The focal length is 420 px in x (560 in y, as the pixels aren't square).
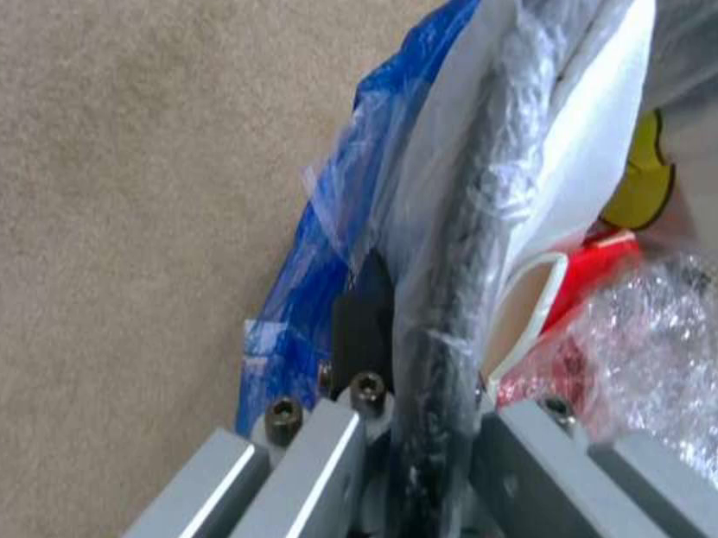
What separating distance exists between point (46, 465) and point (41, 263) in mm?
105

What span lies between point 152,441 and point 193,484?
27.7 centimetres

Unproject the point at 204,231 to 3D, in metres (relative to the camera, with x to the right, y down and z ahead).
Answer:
(-0.127, -0.024, 0.344)

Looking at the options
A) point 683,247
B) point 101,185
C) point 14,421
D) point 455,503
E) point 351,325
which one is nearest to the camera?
point 455,503

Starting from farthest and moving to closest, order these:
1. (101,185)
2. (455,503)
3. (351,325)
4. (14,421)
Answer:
(101,185) > (14,421) > (351,325) > (455,503)

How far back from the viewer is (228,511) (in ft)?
0.238

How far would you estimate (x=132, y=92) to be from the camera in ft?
1.085

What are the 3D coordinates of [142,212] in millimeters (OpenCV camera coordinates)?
(-169, -33, 324)

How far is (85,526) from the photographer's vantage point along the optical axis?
0.283 meters

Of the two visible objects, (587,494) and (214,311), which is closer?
(587,494)

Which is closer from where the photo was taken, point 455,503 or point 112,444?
point 455,503

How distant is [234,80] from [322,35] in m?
0.100

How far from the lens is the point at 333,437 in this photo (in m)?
0.081

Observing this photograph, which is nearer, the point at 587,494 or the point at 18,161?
the point at 587,494

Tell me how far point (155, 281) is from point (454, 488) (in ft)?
0.970

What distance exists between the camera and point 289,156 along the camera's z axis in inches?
15.21

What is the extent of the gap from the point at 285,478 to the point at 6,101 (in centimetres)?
34.4

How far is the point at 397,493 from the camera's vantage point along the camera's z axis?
9.1cm

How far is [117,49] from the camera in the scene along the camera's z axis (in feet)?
1.081

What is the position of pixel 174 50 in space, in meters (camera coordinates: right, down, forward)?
(-0.155, -0.137, 0.350)

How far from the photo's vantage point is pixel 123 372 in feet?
1.001

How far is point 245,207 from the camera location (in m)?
0.362

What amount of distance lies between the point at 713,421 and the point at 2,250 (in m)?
0.427
